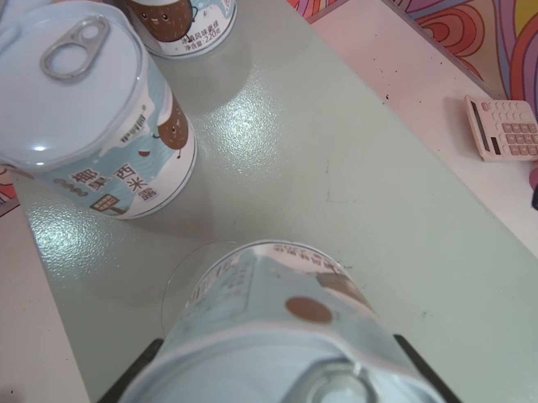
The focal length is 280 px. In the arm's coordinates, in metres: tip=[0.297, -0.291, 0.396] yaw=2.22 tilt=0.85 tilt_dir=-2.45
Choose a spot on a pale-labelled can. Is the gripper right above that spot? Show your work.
Pale-labelled can: at (70, 110)
Spot straight below the gripper: (274, 347)
Error right in the picture: about -0.074 m
Error up in the picture: about 0.081 m
Picture right, in the arm's axes = (cos(yaw), sin(yaw)) = (cos(2.22), sin(2.22)) = (-0.605, 0.797)
Picture up, in the arm's axes = (-sin(yaw), cos(yaw)) = (-0.797, -0.605)
Move = error right * picture right + error up * picture up = -0.074 * (-0.605, 0.797) + 0.081 * (-0.797, -0.605) = (-0.020, -0.108) m
Goal = tip + move = (0.297, -0.291) + (-0.020, -0.108) = (0.277, -0.399) m
Distance to move = sqrt((-0.020)^2 + (-0.108)^2) = 0.110 m
Lined up (within 0.02 m)? 0.110 >= 0.02, so no
